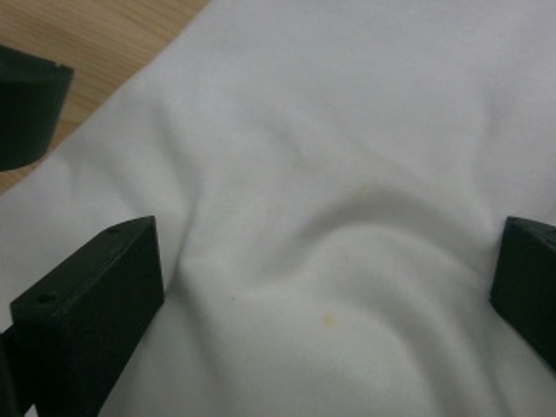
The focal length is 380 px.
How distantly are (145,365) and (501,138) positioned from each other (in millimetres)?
99

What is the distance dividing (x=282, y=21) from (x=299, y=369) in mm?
109

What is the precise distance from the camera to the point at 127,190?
0.323ft

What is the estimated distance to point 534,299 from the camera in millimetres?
71

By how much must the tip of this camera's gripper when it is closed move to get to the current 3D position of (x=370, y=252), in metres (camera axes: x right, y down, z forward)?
(0.008, 0.002, -0.025)

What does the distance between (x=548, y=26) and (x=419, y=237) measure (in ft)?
0.24

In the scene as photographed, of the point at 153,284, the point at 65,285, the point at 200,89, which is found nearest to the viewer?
the point at 65,285

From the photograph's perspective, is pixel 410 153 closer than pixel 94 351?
No

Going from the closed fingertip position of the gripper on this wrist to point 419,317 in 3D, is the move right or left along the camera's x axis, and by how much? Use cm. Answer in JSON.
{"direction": "right", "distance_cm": 1.7}

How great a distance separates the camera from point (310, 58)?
4.26 inches

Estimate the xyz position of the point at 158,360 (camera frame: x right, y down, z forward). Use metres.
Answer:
(-0.025, 0.033, 0.081)

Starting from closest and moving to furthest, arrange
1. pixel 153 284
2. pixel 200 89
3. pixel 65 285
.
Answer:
1. pixel 65 285
2. pixel 153 284
3. pixel 200 89

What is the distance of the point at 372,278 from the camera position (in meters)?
0.08

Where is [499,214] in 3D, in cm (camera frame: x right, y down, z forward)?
(5.1, 0.1, 8.5)

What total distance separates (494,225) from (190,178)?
7.4 cm

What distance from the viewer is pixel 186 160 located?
0.10 m

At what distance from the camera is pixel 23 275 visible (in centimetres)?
9.3

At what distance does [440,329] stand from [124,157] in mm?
88

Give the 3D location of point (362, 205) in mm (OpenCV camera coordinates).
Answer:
(20, -1, 90)

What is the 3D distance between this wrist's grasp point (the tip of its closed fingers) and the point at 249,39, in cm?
6.4

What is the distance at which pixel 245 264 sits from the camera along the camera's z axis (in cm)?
8.6

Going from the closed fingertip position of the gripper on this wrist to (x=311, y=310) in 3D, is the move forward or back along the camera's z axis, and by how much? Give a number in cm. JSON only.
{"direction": "back", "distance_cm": 3.1}

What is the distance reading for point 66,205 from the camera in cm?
9.9

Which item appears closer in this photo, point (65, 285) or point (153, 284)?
point (65, 285)

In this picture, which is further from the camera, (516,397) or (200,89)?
(200,89)

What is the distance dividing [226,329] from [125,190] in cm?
4.5

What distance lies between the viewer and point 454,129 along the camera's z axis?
0.09m
